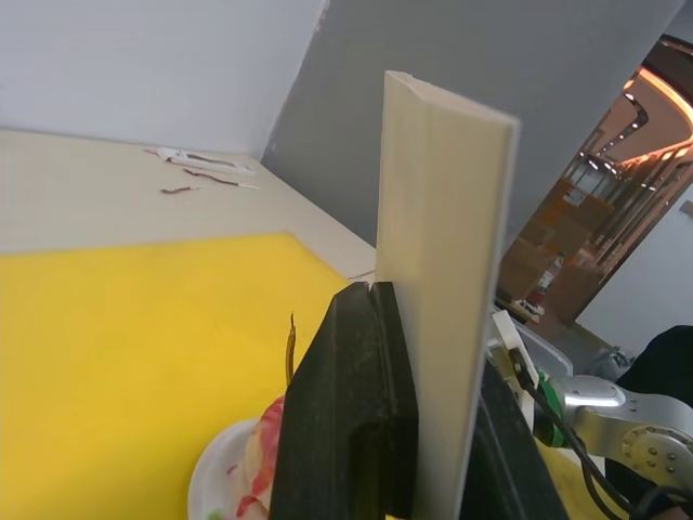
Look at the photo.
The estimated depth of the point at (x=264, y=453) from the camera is 207 millimetres.
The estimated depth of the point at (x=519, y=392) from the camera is 319 millimetres.
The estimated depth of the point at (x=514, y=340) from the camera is 323 millimetres.
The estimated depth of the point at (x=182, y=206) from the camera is 570 millimetres.
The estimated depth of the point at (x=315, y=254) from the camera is 636 millimetres.
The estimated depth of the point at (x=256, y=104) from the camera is 855 millimetres.
